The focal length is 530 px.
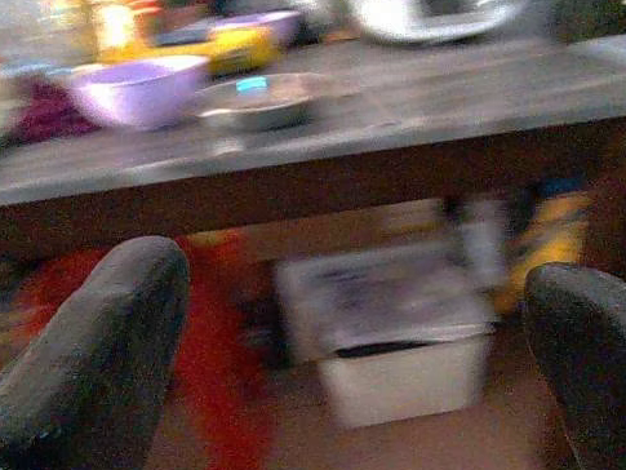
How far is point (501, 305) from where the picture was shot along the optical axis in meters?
1.030

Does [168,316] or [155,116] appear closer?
[168,316]

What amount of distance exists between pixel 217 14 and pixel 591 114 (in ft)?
2.443

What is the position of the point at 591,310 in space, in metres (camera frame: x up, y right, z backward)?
(-0.012, 0.043, -0.078)

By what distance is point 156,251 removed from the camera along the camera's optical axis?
3.64 inches

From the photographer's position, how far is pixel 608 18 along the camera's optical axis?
3.002 feet

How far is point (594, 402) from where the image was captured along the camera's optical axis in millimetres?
76

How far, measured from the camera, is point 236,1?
1.039 m

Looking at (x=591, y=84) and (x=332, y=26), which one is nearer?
(x=591, y=84)

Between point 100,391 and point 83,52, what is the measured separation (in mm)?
1121

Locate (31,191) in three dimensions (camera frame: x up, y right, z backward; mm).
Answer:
(44, -287, -531)

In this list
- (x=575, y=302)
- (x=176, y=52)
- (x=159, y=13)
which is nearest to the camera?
(x=575, y=302)

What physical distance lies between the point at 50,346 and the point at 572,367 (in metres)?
0.078

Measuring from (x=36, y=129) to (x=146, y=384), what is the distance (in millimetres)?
681

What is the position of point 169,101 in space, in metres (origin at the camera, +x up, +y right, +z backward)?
(0.158, -0.170, -0.618)

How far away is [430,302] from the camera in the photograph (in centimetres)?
101.7

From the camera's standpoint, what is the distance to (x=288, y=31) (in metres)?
1.004

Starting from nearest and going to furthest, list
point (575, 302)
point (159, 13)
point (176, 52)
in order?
point (575, 302) → point (176, 52) → point (159, 13)

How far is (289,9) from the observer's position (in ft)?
3.431

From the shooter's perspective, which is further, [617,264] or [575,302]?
[617,264]

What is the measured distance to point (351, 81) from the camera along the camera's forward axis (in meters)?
0.761

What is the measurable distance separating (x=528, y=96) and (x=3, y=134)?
0.648m

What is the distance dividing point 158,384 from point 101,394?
0.83 inches
